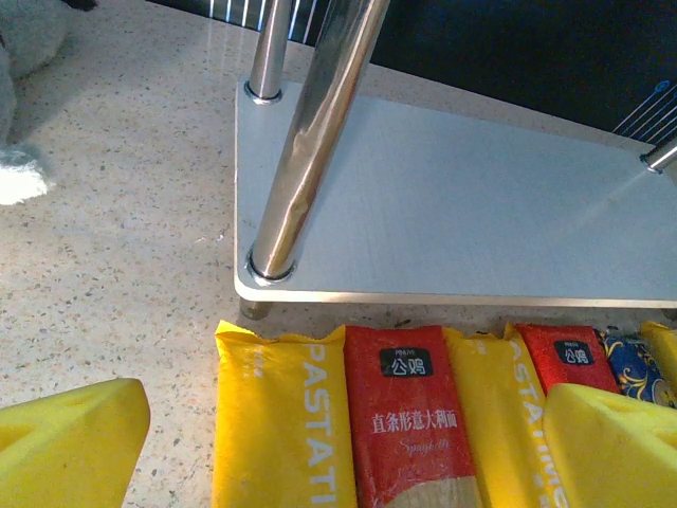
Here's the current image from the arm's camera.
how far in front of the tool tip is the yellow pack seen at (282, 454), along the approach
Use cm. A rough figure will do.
9 cm

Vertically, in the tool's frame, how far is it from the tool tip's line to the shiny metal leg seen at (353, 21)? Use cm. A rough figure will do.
up 8 cm

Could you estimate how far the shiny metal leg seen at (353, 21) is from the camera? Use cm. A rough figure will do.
13 cm

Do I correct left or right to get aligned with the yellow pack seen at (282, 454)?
left

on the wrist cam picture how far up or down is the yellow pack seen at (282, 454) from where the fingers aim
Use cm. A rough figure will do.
down 14 cm

